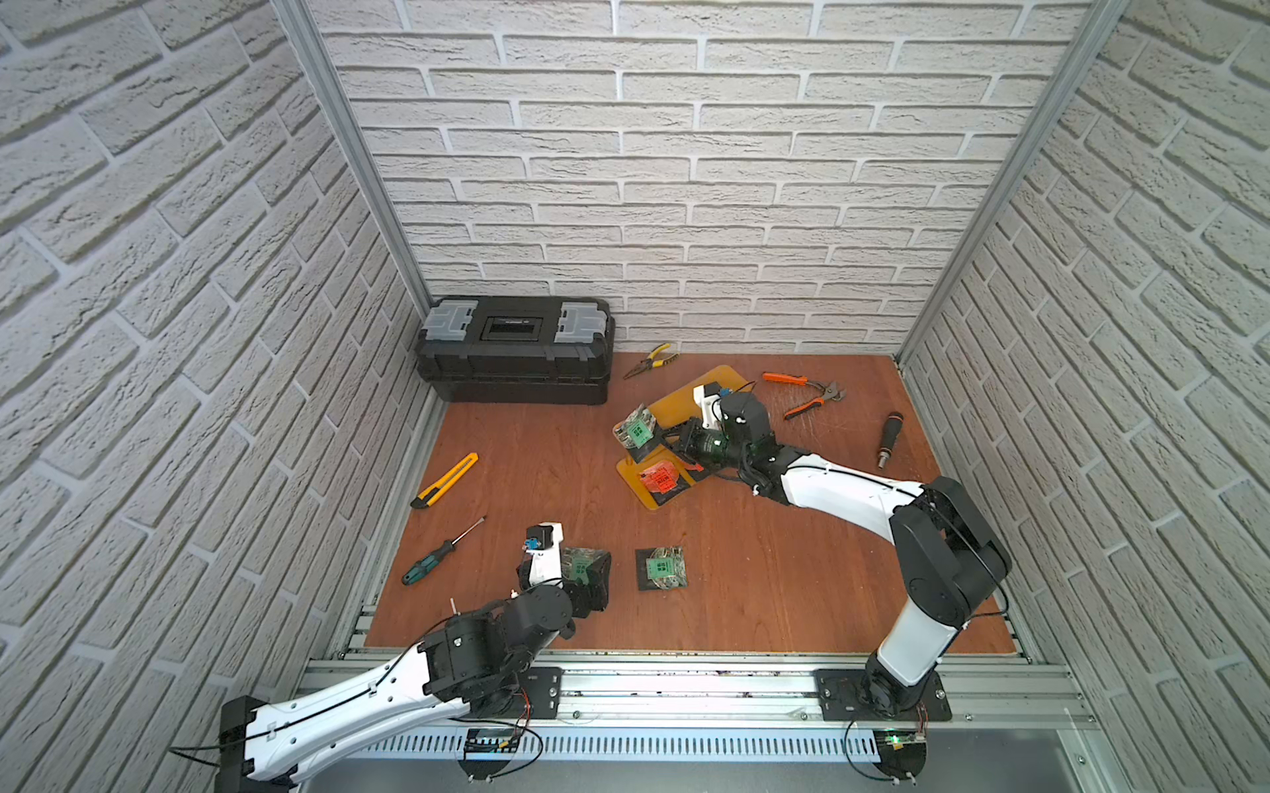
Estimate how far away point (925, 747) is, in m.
0.716
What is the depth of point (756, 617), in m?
0.836
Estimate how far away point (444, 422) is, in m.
1.106
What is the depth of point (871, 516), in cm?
54.2
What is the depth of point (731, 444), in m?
0.729
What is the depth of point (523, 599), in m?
0.574
